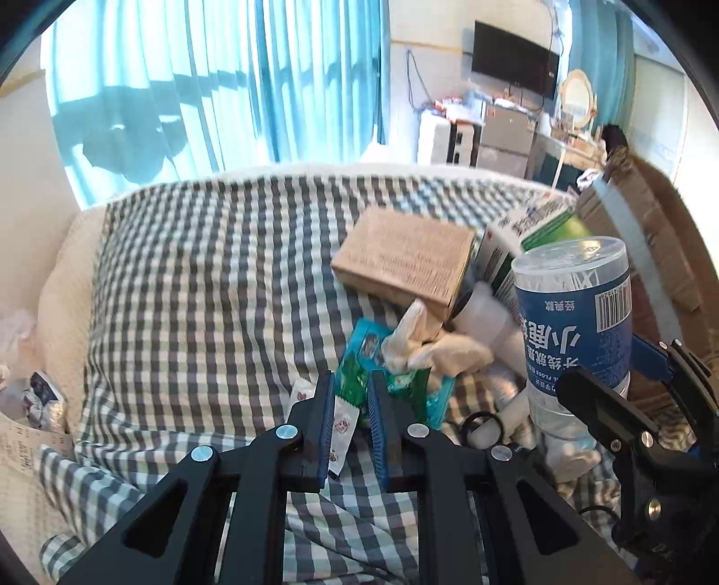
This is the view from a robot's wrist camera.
Q: What's the distance from my viewpoint to the surface at column 318, row 143? Report lengths in m. A rough figure will do.
A: 1.86 metres
Q: Please tell me the depth of the surface at column 143, row 286 as seen from the camera. Report lengths in m. A rough figure will do.
A: 0.24 metres
Q: Can you tell how far the surface at column 286, row 380 is from the camera? Report lengths in m. A rough figure will do.
A: 0.23 metres
Q: Range to the surface at column 190, row 155? Report lengths in m. A rough figure will do.
A: 0.87 metres
Q: Determine the distance from the surface at column 286, row 380 to the surface at column 318, row 143. Report lengths in m. A rough figure will do.
A: 2.11 metres
Q: Please tell me the depth of the surface at column 562, row 160 as seen from the camera. Report lengths in m. A rough figure will do.
A: 1.26 metres
Q: Tell me which of the surface at column 238, row 178 and the surface at column 178, row 260 sits nearer to the lens.
A: the surface at column 178, row 260
Q: For the log: distance between the surface at column 190, row 155 and the surface at column 178, row 260? Report lengths in m. A rough figure will do.
A: 0.96 metres
